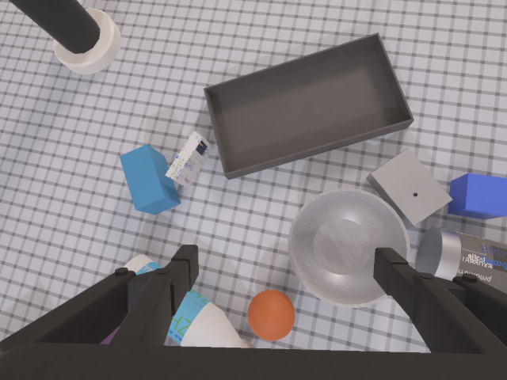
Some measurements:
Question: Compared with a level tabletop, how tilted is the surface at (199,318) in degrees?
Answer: 31

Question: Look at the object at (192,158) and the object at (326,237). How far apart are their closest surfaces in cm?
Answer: 12.9

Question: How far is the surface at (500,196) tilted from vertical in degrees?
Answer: 90

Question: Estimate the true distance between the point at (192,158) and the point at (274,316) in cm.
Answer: 18.2

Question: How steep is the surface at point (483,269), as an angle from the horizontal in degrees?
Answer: 3

